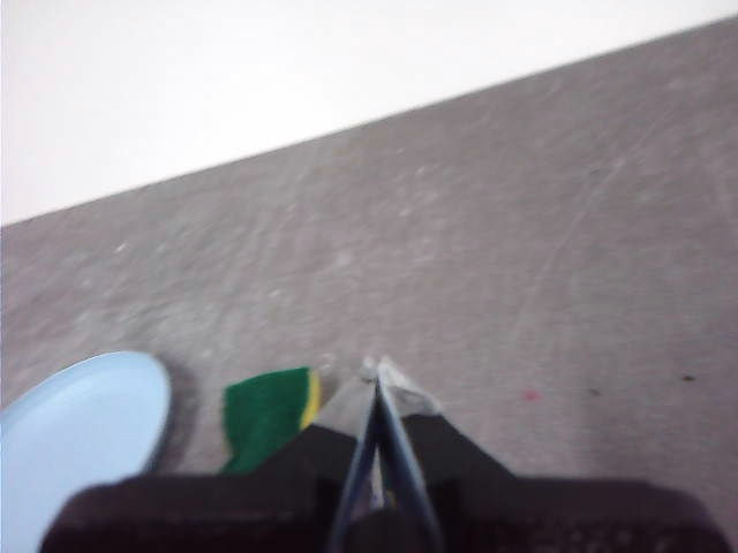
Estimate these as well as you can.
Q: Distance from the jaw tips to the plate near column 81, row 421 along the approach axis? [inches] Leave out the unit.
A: 10.5
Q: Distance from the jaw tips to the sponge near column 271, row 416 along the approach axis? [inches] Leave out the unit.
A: 7.7
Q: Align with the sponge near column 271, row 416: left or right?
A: left
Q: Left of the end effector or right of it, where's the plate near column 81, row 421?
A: left
